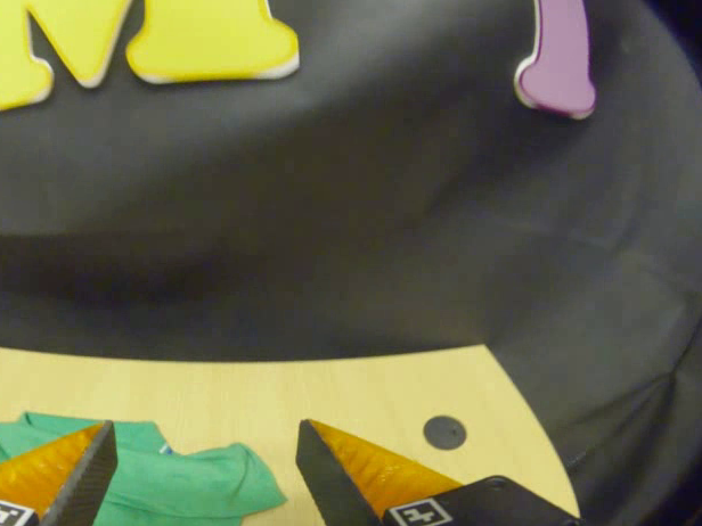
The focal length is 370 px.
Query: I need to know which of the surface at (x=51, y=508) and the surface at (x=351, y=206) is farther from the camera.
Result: That would be the surface at (x=351, y=206).
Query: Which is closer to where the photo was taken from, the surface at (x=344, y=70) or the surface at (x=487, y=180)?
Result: The surface at (x=344, y=70) is in front.
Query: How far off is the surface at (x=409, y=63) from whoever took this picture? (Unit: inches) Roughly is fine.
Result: Somewhere near 11 in.
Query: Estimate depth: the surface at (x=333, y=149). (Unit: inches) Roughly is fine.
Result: Estimated at 13 in.
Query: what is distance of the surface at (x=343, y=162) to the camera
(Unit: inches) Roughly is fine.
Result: I'd estimate 13 in.
